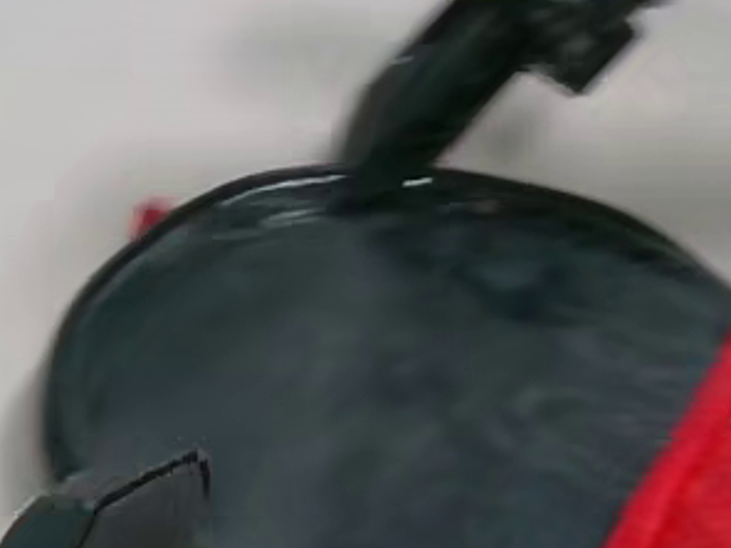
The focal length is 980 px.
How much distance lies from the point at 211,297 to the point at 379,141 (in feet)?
0.229

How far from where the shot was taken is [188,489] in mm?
99

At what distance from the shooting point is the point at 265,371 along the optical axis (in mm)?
258

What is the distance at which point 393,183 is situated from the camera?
1.014 feet

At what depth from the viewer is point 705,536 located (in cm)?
21.6

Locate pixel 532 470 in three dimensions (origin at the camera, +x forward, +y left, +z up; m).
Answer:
(0.234, -0.041, -0.048)

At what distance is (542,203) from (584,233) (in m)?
0.018

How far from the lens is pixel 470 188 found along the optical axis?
1.023 feet

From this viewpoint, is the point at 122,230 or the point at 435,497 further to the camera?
the point at 122,230

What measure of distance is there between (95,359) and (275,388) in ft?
0.157

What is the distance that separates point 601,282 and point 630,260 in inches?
0.51

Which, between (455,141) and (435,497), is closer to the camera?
(435,497)

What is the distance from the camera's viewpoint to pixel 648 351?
26.4cm

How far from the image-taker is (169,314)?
0.274 m

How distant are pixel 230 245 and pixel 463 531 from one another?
118 mm

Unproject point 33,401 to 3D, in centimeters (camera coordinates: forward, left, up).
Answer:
(25.9, 8.6, -3.4)

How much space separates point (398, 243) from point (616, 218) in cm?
6.9

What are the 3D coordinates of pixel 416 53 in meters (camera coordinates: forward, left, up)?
(0.296, -0.015, 0.064)

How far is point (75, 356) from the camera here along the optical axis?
0.259 m

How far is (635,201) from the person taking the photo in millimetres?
345
